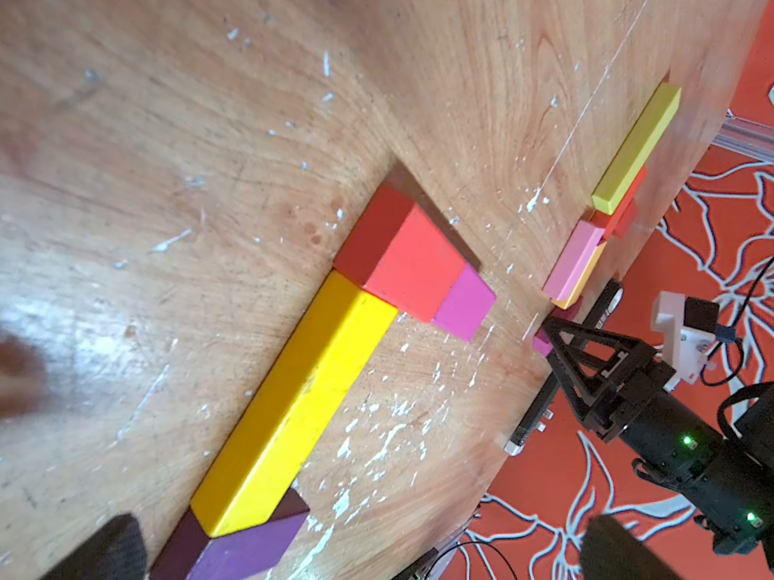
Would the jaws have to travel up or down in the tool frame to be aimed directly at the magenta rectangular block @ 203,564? down
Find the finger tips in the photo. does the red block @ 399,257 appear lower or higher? higher
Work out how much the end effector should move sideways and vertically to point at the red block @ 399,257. right by 0.5 in; up by 1.1 in
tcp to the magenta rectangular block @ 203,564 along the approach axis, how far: 1.2 in
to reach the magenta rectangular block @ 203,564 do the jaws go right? no
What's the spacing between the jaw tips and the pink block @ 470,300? 5.3 in
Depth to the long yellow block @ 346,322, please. 5.6 in
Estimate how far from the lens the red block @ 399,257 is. 5.7 in
